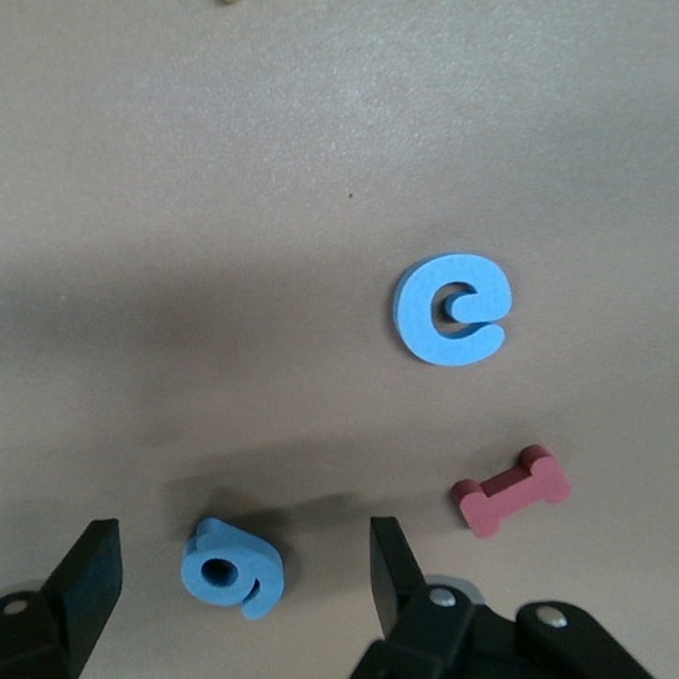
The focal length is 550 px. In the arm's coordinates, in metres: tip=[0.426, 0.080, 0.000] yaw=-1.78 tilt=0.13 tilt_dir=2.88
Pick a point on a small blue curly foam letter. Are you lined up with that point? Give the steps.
Small blue curly foam letter: at (232, 569)
Where the gripper would land: (245, 532)
Offset right in the image ≈ -0.004 m
Offset up in the image ≈ -0.015 m
Image right, in the arm's axes = (cos(yaw), sin(yaw)) = (cos(-1.78), sin(-1.78)) = (-0.208, -0.978)
Image up, in the arm's axes = (-sin(yaw), cos(yaw)) = (0.978, -0.208)
Move = offset right * image right + offset up * image up = -0.004 * (-0.208, -0.978) + (-0.015) * (0.978, -0.208) = (-0.014, 0.007) m
Target = tip + move = (0.426, 0.080) + (-0.014, 0.007) = (0.412, 0.087) m
Length of the move = sqrt((-0.014)^2 + 0.007^2) = 0.016 m
Lined up (within 0.02 m)? 0.016 < 0.02, so yes
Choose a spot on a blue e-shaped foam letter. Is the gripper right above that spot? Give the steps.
Blue e-shaped foam letter: at (454, 309)
Where the gripper would land: (245, 532)
Offset right in the image ≈ 0.060 m
Offset up in the image ≈ 0.070 m
Image right, in the arm's axes = (cos(yaw), sin(yaw)) = (cos(-1.78), sin(-1.78)) = (-0.208, -0.978)
Image up, in the arm's axes = (-sin(yaw), cos(yaw)) = (0.978, -0.208)
Move = offset right * image right + offset up * image up = 0.060 * (-0.208, -0.978) + 0.070 * (0.978, -0.208) = (0.056, -0.073) m
Target = tip + move = (0.426, 0.080) + (0.056, -0.073) = (0.482, 0.007) m
Length of the move = sqrt(0.056^2 + (-0.073)^2) = 0.092 m
Lined up (within 0.02 m)? 0.092 >= 0.02, so no
